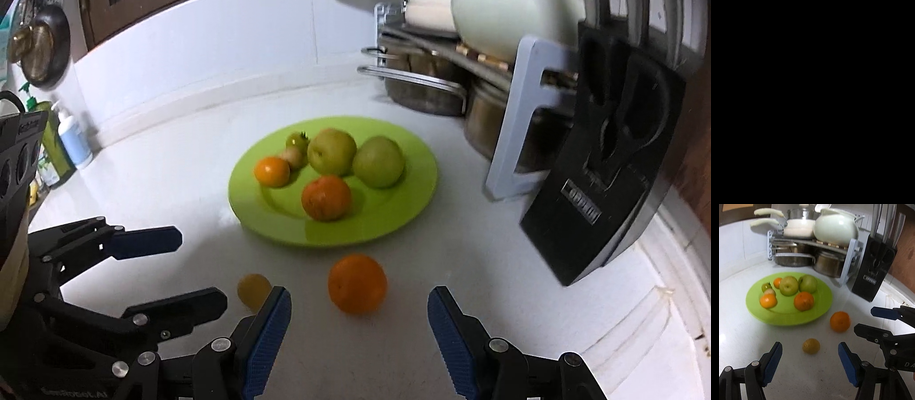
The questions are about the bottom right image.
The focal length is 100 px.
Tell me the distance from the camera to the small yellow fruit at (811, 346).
I'd say 155 millimetres.
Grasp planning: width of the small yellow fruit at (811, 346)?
Something like 29 millimetres.
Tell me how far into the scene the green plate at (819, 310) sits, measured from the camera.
That's 215 millimetres.
